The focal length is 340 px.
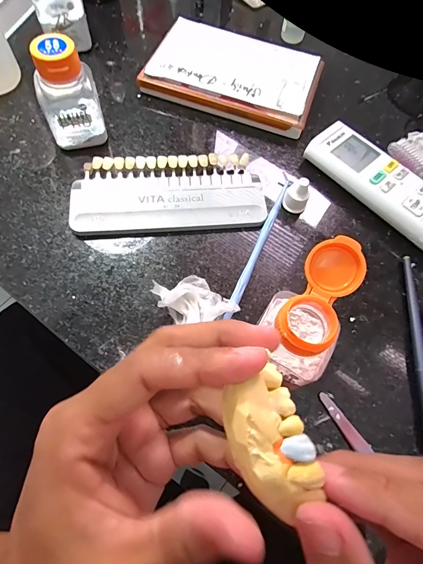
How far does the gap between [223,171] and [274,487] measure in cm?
23.1

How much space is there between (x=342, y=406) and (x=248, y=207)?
15.6 centimetres

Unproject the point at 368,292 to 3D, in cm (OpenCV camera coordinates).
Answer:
(11.5, 0.8, 24.8)

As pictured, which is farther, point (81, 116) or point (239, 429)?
point (81, 116)

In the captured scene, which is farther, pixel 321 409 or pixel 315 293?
pixel 321 409

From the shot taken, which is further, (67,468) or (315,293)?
(315,293)

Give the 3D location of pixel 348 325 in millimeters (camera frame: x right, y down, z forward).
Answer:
(95, 31, 236)

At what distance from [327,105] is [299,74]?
0.137ft

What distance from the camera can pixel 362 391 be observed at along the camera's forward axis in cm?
21.9

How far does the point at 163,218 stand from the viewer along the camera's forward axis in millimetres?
257

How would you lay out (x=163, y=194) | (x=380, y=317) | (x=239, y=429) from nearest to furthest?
(x=239, y=429) < (x=380, y=317) < (x=163, y=194)

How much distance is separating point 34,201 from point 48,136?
67 millimetres

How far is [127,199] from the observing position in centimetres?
26.0

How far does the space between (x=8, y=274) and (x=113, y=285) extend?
7.3 centimetres

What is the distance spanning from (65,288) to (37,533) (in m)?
0.146

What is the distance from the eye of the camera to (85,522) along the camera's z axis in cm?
12.1

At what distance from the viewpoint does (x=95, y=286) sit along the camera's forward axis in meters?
0.235

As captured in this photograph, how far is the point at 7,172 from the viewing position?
0.881 ft

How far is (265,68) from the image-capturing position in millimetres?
310

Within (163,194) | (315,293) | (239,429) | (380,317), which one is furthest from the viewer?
(163,194)

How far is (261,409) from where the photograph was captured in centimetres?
11.8

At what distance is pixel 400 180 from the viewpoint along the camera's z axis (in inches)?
10.43

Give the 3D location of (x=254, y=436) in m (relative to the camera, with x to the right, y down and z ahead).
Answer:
(0.015, 0.053, 0.115)
